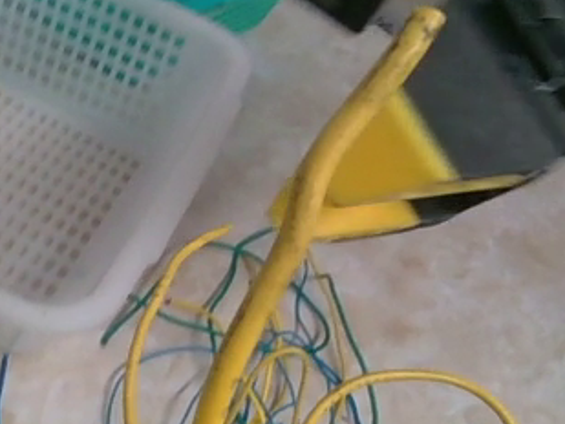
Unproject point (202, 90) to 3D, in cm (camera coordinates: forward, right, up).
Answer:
(47.1, -5.3, 8.0)

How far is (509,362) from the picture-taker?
530mm

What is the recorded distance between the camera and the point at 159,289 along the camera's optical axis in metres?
0.45

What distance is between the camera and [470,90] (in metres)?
0.22

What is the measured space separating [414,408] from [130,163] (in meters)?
0.25

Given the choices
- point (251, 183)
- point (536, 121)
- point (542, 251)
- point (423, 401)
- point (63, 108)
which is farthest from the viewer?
point (542, 251)

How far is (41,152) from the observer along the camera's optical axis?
0.48 metres

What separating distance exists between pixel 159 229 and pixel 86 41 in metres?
0.21

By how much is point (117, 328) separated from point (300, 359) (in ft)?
0.39

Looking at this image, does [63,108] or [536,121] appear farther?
[63,108]

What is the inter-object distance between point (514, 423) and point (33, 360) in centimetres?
31.0

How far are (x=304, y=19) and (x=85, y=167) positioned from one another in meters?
0.34

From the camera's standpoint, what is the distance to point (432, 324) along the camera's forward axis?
0.53 meters

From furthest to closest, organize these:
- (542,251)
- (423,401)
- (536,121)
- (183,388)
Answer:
(542,251)
(423,401)
(183,388)
(536,121)

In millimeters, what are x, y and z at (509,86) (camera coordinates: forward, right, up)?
(223, 66, 37)

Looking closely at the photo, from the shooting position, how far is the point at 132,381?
15.66 inches

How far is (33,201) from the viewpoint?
1.490 feet

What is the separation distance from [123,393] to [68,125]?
0.695ft

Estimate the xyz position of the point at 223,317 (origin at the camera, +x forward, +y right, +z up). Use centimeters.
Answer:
(46.2, -3.8, -6.7)

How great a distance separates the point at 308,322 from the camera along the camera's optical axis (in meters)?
0.49

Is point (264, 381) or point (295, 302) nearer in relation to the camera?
point (264, 381)

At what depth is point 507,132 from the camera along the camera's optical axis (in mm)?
219
